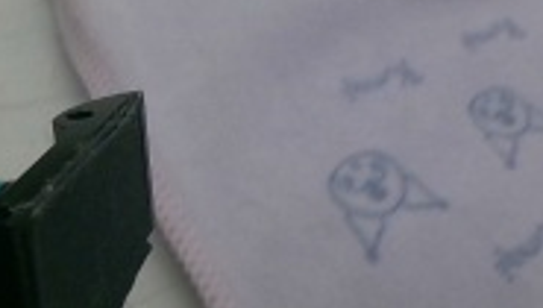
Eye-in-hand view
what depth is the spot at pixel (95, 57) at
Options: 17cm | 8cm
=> 17cm
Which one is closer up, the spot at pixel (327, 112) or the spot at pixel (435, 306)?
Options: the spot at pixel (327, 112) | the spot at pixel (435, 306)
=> the spot at pixel (435, 306)
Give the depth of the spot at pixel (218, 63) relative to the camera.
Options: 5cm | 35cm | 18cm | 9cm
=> 18cm
